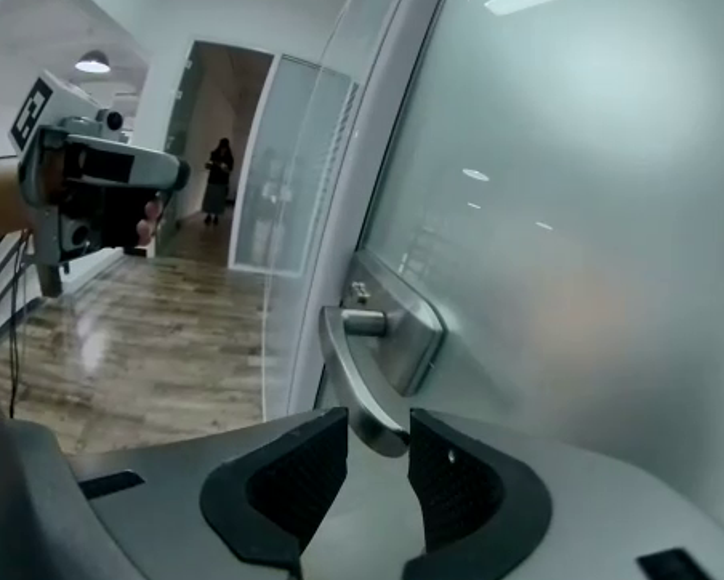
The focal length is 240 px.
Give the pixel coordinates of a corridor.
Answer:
(197, 223)

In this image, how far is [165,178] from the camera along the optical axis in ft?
0.47

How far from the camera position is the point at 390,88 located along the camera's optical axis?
0.685ft

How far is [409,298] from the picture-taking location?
0.18 m

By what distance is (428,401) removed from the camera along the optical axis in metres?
0.17

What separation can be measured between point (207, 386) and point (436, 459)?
1.39 meters

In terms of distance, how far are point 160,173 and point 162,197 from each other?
37 millimetres

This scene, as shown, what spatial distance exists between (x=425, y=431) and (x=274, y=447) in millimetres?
57

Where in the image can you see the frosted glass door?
(622, 207)

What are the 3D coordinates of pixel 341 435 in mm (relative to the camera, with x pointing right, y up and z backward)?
(-9, -64, -98)

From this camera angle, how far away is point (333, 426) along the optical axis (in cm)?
9.4

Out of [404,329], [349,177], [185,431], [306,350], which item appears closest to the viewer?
[404,329]

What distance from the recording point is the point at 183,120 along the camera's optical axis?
1.87 meters

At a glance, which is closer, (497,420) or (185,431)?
(497,420)

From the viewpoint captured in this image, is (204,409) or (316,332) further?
(204,409)

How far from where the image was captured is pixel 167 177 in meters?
0.14

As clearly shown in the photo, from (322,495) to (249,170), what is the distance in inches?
100.39

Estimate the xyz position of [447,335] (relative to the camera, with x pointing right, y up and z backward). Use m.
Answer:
(0.061, -0.033, -0.166)

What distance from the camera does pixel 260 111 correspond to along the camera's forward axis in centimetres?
187.1
